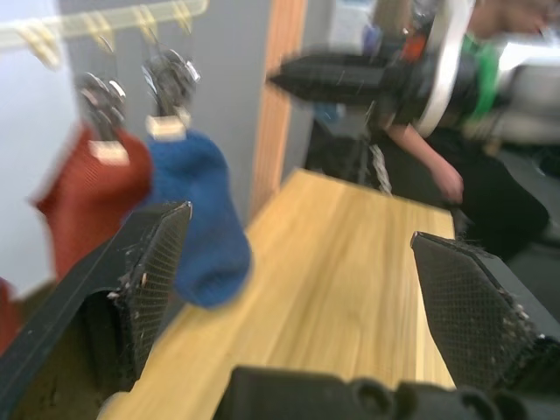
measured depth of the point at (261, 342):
13.8 inches
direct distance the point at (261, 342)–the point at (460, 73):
11.5 inches
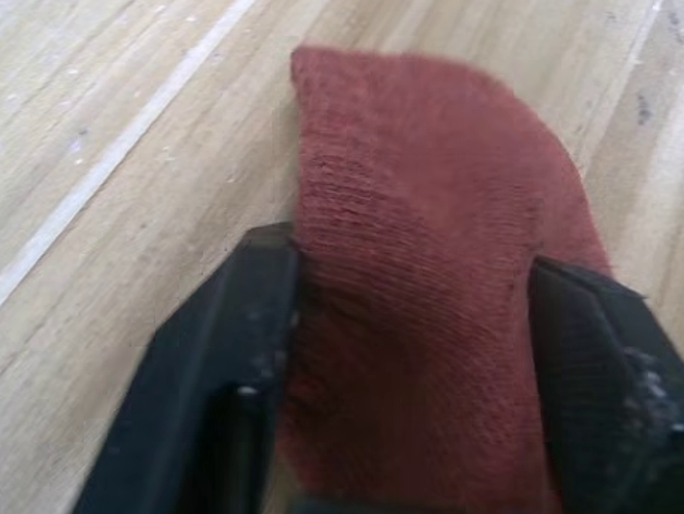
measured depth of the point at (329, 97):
3.8 inches
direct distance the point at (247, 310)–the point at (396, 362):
1.0 inches
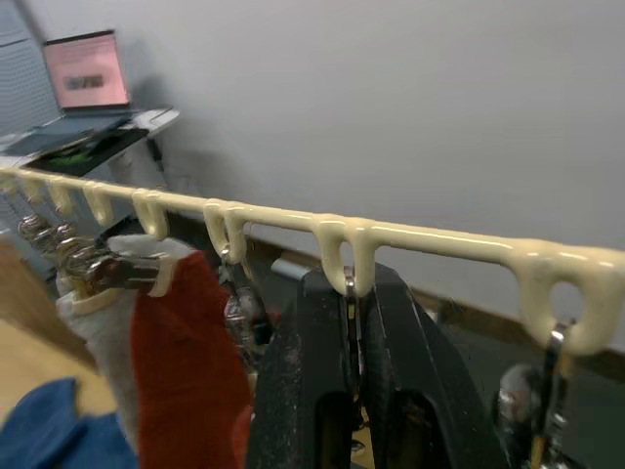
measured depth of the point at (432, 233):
2.9 inches
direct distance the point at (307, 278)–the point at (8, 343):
21.9 inches
